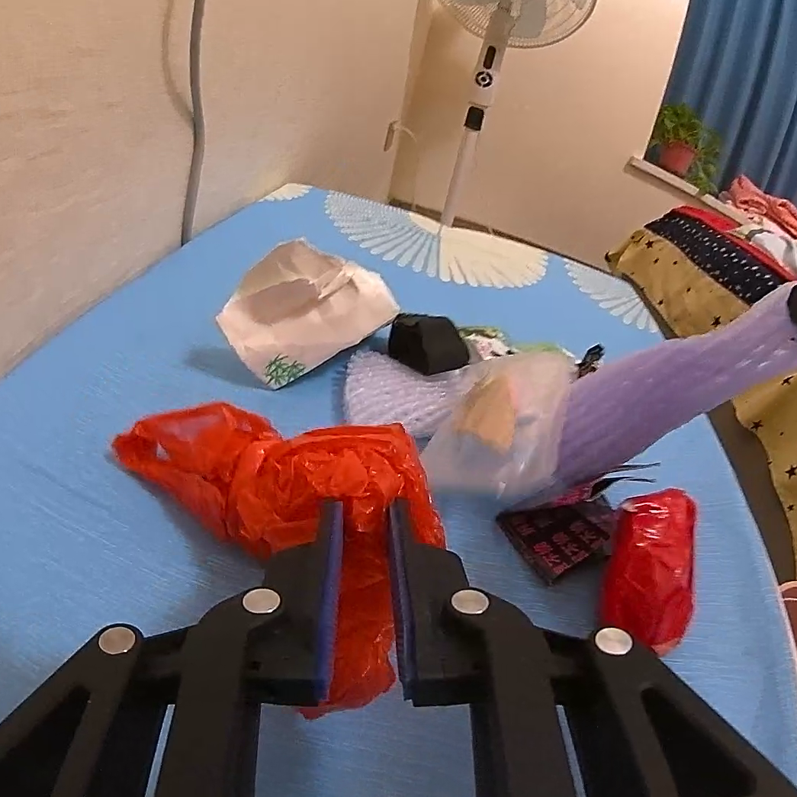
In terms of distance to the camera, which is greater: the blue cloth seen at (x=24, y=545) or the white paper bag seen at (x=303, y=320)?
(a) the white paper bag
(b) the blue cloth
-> (a)
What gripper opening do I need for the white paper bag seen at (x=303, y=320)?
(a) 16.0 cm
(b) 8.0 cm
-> (b)
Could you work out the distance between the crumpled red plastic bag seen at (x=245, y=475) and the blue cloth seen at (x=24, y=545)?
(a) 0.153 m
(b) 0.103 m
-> (b)
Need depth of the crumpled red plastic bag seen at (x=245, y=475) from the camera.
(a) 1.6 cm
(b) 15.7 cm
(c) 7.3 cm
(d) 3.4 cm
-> (b)
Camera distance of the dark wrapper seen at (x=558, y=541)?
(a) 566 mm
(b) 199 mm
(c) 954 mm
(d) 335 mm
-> (b)
